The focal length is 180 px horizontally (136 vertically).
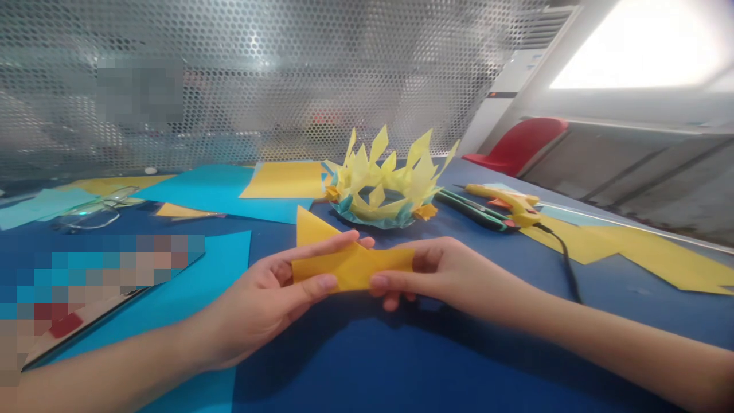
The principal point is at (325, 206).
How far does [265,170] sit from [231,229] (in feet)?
0.729

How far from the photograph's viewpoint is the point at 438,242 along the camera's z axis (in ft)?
0.511

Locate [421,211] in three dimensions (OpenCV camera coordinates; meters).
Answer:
(0.133, 0.009, 0.250)

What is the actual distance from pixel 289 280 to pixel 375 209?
0.510ft

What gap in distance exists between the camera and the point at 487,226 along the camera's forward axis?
0.262 meters

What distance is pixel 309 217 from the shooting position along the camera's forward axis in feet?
0.558

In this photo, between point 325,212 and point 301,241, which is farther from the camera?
point 325,212

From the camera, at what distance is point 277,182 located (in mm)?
372

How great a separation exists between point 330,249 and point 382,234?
13.3cm

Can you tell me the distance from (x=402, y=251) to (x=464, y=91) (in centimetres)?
58.0

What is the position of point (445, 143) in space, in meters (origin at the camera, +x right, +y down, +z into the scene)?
(0.356, -0.246, 0.537)

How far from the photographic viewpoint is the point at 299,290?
0.127m

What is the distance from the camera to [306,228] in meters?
0.165

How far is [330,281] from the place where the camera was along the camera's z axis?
0.458ft

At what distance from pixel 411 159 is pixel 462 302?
9.89 inches

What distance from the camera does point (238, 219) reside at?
28.3 cm

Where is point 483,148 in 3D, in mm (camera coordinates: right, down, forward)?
(2006, -975, 2293)

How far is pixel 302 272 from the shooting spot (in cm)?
14.5

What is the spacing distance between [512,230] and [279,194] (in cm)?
36.5
